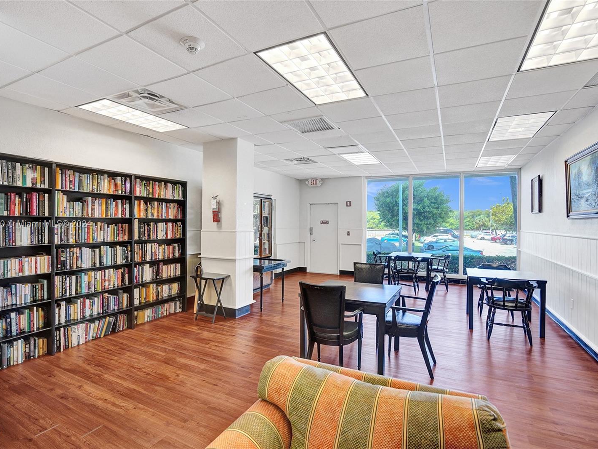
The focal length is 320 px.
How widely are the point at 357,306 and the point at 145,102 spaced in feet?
10.5

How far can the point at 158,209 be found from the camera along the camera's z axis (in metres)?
5.22

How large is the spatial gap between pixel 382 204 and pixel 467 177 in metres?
2.22

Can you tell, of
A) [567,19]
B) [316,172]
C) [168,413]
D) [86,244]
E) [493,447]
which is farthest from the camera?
[316,172]

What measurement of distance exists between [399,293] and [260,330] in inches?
81.1

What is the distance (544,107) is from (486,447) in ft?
13.2

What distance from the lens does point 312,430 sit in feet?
4.16

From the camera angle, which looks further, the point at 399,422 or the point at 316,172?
the point at 316,172

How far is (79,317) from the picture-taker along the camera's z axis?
409 centimetres

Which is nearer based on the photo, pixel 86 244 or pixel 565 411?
pixel 565 411

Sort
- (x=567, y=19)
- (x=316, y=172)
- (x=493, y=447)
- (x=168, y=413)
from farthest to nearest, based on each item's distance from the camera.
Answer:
(x=316, y=172) → (x=168, y=413) → (x=567, y=19) → (x=493, y=447)

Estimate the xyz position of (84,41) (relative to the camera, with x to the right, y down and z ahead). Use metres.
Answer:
(-1.62, -1.38, 2.41)

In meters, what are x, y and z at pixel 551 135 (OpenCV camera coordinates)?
(3.82, -1.34, 4.96)

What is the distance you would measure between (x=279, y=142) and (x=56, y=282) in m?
3.64

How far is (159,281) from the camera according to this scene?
5.34 metres

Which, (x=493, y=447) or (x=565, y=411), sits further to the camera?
(x=565, y=411)

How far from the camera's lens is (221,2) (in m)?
2.00

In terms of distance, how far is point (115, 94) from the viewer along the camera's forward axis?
341cm

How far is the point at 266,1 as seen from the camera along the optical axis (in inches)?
78.4

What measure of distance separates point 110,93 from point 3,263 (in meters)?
2.13

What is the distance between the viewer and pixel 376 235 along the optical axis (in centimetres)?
934

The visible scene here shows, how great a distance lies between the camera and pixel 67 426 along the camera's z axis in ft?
7.98

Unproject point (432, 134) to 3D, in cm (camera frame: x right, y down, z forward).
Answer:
(199, -134, 485)
